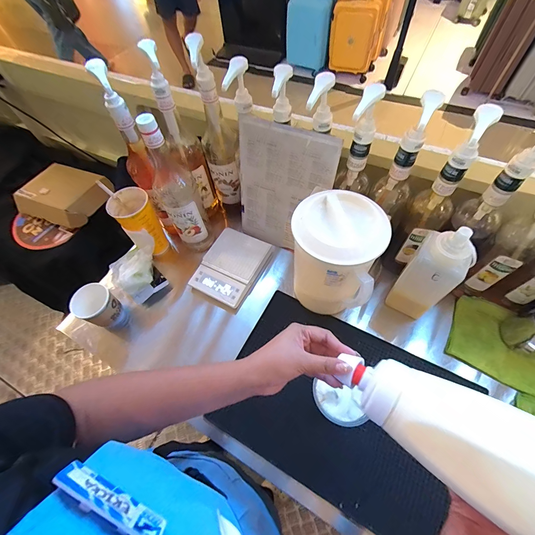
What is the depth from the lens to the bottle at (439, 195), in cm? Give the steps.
Edges: (501, 108), (395, 260)
Physical size parallel to the image plane ≈ 34.5 cm
Apparent size = √((501 - 395)² + (260 - 108)²) = 185 px
Focal length ≈ 280 px
Depth = focal length × physical size / apparent size = 280 × 34.5 / 185 = 52.2 cm
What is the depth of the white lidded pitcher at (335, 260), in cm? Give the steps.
Edges: (336, 190), (336, 314)
Physical size parallel to the image plane ≈ 24.4 cm
Apparent size = 314 - 190 = 124 px
Depth = focal length × physical size / apparent size = 280 × 24.4 / 124 = 55.1 cm
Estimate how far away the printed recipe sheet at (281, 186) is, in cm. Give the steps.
Edges: (288, 125), (288, 249)
Physical size parallel to the image plane ≈ 26.9 cm
Apparent size = 249 - 125 = 124 px
Depth = focal length × physical size / apparent size = 280 × 26.9 / 124 = 60.7 cm
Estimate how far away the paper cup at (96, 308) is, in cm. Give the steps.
Edges: (69, 308), (124, 308)
Physical size parallel to the image plane ≈ 11.9 cm
Apparent size = 124 - 69 = 55 px
Depth = focal length × physical size / apparent size = 280 × 11.9 / 55 = 60.6 cm
